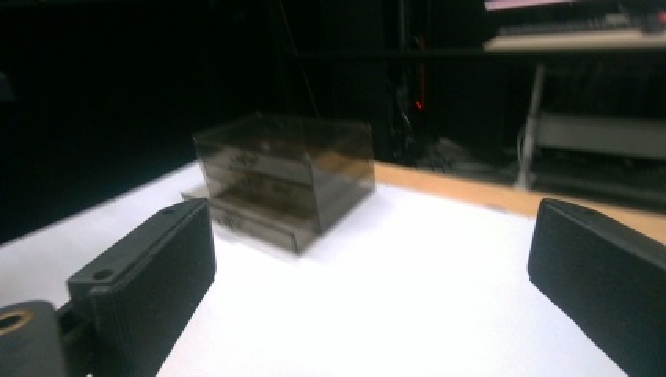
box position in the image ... (286, 176)
